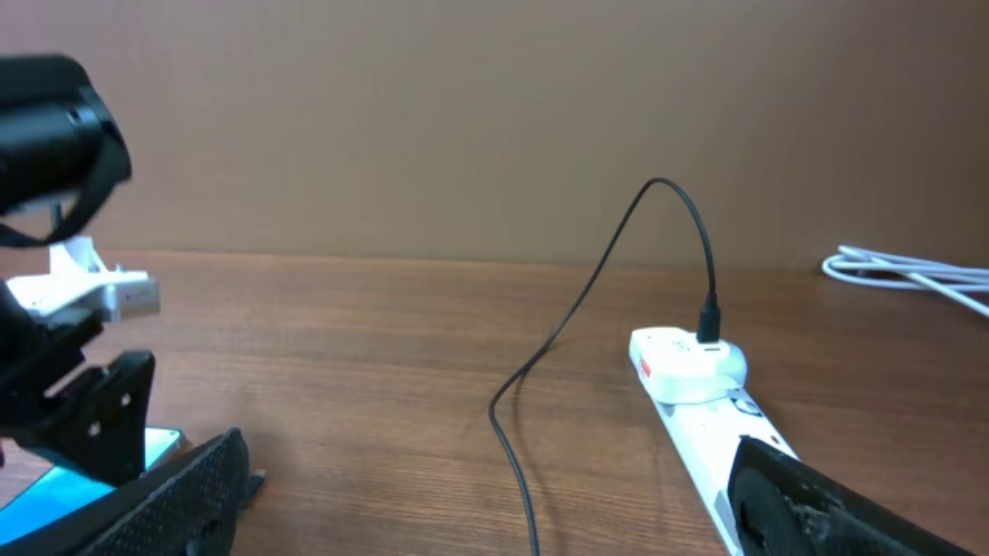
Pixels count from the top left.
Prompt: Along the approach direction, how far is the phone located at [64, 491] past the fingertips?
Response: 0.148 meters

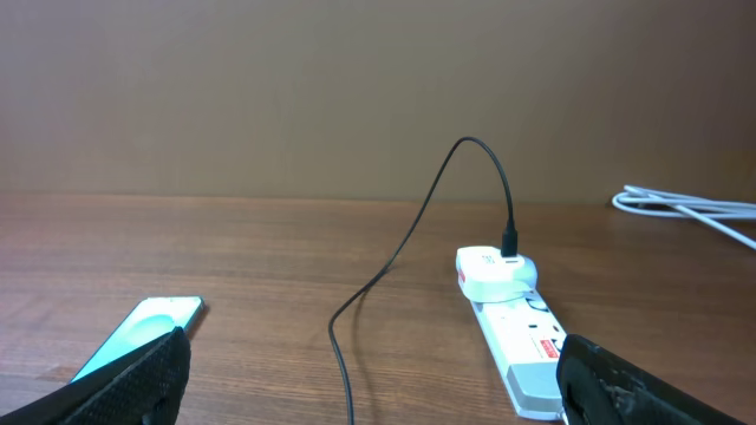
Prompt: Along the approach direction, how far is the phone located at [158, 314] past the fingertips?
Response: 0.228 meters

